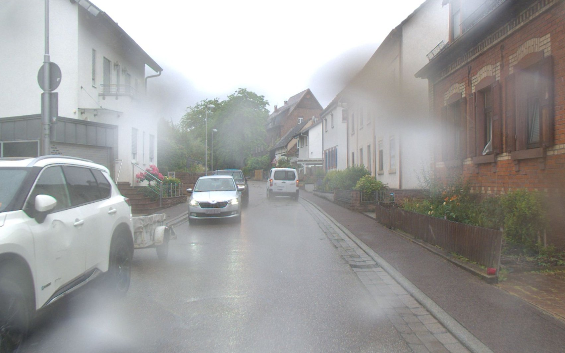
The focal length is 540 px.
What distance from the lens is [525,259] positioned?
8324 mm

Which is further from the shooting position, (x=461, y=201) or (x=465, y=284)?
(x=461, y=201)

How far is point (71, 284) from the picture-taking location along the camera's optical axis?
5.15 metres

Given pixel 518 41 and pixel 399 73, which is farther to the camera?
pixel 399 73

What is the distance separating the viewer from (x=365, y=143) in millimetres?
30773

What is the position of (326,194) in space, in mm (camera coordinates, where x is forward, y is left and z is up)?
(30267, -2517, -977)

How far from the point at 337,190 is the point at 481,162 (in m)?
14.4

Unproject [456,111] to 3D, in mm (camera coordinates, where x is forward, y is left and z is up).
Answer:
(15204, -4987, 1792)

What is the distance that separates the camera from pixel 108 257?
615cm

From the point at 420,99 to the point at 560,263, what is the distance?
13375 mm

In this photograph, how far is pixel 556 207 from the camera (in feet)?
30.0

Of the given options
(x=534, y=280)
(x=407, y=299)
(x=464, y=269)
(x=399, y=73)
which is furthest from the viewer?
(x=399, y=73)

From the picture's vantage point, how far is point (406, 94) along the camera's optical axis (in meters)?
20.8

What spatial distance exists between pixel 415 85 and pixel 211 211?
9.61m

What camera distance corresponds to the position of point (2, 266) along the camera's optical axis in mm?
3979

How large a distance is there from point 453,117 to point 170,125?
34.0m

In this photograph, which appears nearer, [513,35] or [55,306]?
[55,306]

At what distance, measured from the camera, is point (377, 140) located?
87.8 feet

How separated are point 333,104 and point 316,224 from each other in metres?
30.1

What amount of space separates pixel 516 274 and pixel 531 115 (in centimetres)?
409

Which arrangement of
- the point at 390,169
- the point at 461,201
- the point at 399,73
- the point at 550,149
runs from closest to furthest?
the point at 550,149, the point at 461,201, the point at 399,73, the point at 390,169

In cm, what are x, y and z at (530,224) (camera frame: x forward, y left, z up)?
(879, -412, -76)

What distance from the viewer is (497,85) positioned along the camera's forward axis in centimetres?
1169
